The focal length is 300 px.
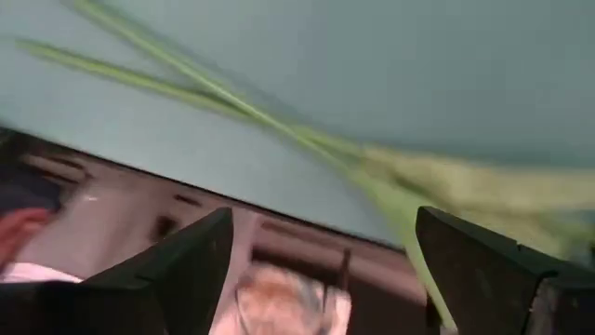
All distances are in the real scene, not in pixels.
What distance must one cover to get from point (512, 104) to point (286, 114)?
88mm

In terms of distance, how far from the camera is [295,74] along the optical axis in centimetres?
12.1

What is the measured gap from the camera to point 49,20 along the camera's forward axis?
13.1cm

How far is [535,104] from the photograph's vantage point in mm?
105

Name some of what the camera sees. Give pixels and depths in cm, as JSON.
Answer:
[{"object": "table", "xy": [186, 140], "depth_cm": 16.9}, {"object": "green stems", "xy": [278, 126], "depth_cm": 14.3}]

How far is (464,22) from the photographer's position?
92 millimetres

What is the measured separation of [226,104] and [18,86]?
0.130 metres

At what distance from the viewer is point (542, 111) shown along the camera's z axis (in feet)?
0.349

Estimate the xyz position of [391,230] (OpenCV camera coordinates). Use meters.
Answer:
(0.054, 0.039, 0.185)

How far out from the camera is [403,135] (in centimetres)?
13.0

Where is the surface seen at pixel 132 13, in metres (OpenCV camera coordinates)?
(-0.068, -0.061, 0.118)

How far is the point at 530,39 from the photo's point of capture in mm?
91

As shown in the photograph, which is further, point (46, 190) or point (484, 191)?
point (46, 190)

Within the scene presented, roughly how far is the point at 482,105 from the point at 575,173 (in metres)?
0.047

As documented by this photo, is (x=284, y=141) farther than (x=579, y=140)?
Yes

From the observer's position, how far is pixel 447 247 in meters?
0.087

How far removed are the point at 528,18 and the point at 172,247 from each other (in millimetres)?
116

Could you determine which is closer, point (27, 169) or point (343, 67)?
point (343, 67)
